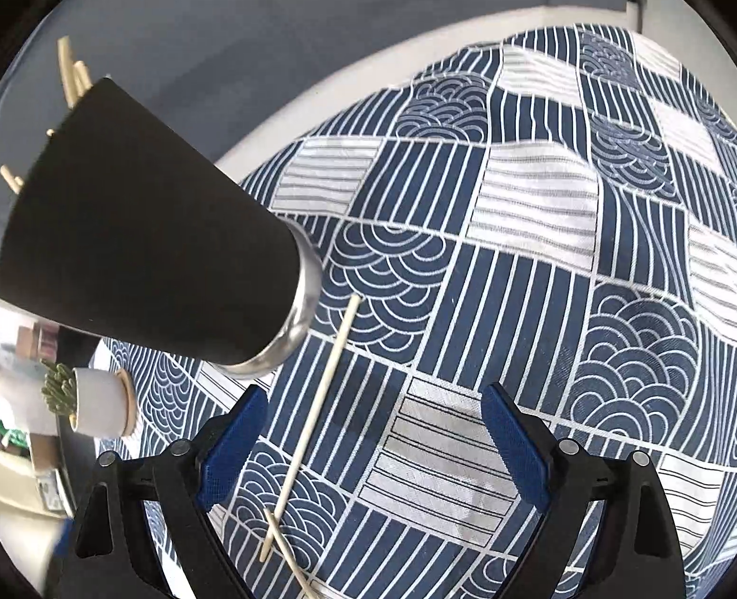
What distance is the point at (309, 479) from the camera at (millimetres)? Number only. 140
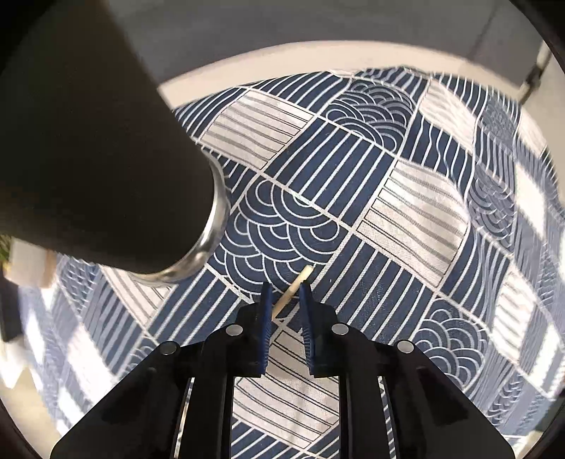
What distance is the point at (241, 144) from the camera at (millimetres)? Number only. 161
